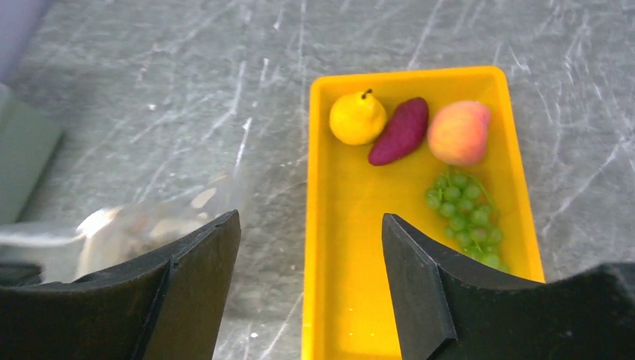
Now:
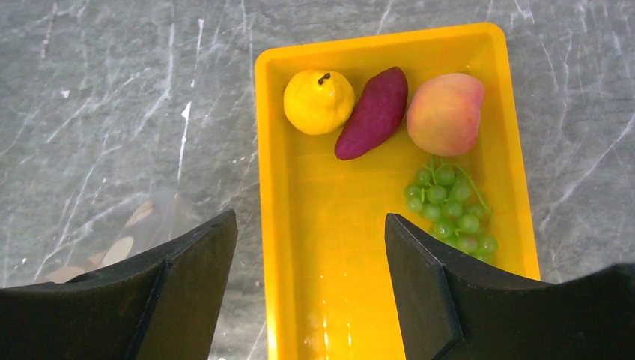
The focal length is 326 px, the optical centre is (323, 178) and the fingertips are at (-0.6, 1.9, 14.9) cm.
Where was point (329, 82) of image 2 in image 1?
[370, 97]
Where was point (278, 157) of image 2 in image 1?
[322, 161]
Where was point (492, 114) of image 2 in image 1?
[497, 135]
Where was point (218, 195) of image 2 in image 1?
[266, 191]
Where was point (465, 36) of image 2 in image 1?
[474, 75]
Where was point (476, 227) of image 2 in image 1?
[485, 220]
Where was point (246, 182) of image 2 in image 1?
[291, 182]
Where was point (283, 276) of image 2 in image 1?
[319, 260]
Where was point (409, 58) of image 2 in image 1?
[431, 91]
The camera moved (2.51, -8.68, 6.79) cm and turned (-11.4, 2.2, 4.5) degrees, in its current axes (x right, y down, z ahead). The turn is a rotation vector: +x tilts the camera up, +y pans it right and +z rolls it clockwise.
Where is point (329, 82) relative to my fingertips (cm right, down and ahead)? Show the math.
In image 1: (370, 97)
Lens distortion: small
Without the rotation = (370, 97) rotated by (11.4, -2.2, -4.5) degrees = (351, 21)
Disparity in y = 21 − 82 = -61 px
Pixels from centre = 21 − 178 = -157 px
Depth = (focal length × move down − pixels from centre × move ahead) ÷ disparity = (326 × (-8.68) − (-157) × 6.79) ÷ (-61) = (-2829.68 − (-1066.03)) ÷ (-61) = -1763.65 ÷ (-61) = 28.9 cm
Right of the camera = (x − centre x) × depth ÷ focal length = (329 − 323) × 28.9 ÷ 326 = 0.5 cm
Down from the camera = (y − centre y) × depth ÷ focal length = (82 − 178) × 28.9 ÷ 326 = -8.5 cm
From the fingertips = (right, down, depth) − fingertips = (0.5, -8.5, 28.9) − (-0.6, 1.9, 14.9) = (1.1, -10.4, 14.0) cm
Would the fingertips close on that exact spot? no
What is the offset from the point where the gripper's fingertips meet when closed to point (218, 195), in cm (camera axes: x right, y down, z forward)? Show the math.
In image 1: (266, 191)
Lens distortion: small
Without the rotation = (266, 191) rotated by (11.4, -2.2, -4.5) degrees = (251, 131)
Disparity in y = 131 − 195 = -64 px
Pixels from centre = 131 − 178 = -47 px
Depth = (focal length × move down − pixels from centre × move ahead) ÷ disparity = (326 × (-8.68) − (-47) × 6.79) ÷ (-64) = (-2829.68 − (-319.13)) ÷ (-64) = -2510.55 ÷ (-64) = 39.2 cm
Right of the camera = (x − centre x) × depth ÷ focal length = (218 − 323) × 39.2 ÷ 326 = -12.6 cm
Down from the camera = (y − centre y) × depth ÷ focal length = (195 − 178) × 39.2 ÷ 326 = 2.0 cm
From the fingertips = (right, down, depth) − fingertips = (-12.6, 2.0, 39.2) − (-0.6, 1.9, 14.9) = (-12.0, 0.1, 24.3) cm
Would the fingertips close on that exact spot? no
